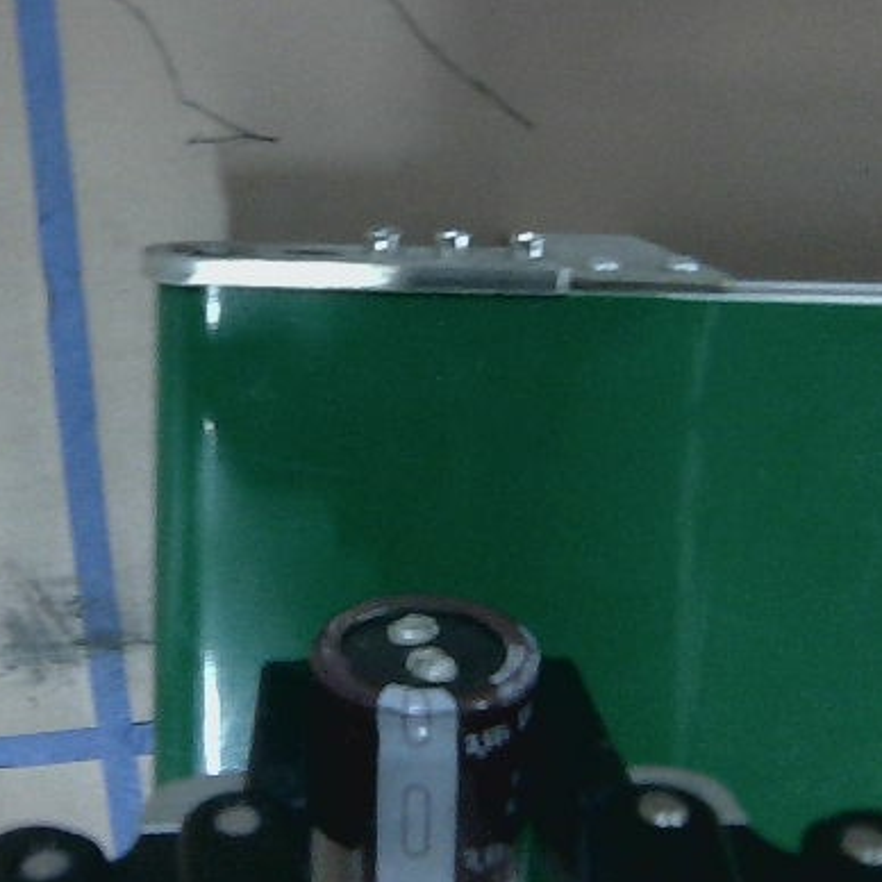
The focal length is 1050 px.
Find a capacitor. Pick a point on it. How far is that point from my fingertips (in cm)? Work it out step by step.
Where the fingertips would meet: at (414, 724), depth ≈ 16.0 cm
Capacitor: at (421, 708), depth ≈ 12.9 cm
Ahead = object depth − fingertip depth = 12.9 − 16.0 = -3.1 cm
Right of the fingertips ≈ -0.2 cm
Down from the fingertips ≈ -1.4 cm
Straight-line distance = √(ahead² + right² + down²) = √((-3.1)² + (-0.2)² + (-1.4)²) = 3.4 cm
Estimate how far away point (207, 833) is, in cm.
11.0
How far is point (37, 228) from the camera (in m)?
0.269
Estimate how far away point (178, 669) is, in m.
0.228
